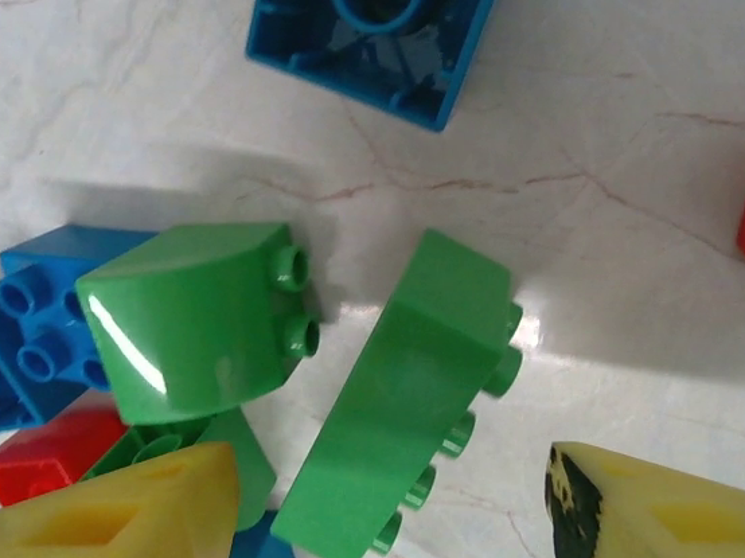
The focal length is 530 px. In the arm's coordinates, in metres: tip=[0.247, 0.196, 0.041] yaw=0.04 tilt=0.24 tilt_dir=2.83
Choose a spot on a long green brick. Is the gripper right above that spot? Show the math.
Long green brick: pixel (402, 417)
Spot straight below the gripper: (393, 462)
Offset right in the image ≈ 0.001 m
Offset up in the image ≈ 0.011 m
Image right, in the arm's axes = (cos(yaw), sin(yaw)) = (cos(0.04), sin(0.04)) = (0.999, 0.040)
Image up, in the arm's axes = (-sin(yaw), cos(yaw)) = (-0.040, 0.999)
Move = offset right × image right + offset up × image up = 0.001 × (0.999, 0.040) + 0.011 × (-0.040, 0.999) = (0.001, 0.011) m
Goal = tip + move = (0.247, 0.196) + (0.001, 0.011) = (0.248, 0.207) m
Length of the move = √(0.001² + 0.011²) = 0.011 m
Lined up (within 0.02 m)? 0.011 < 0.02, so yes
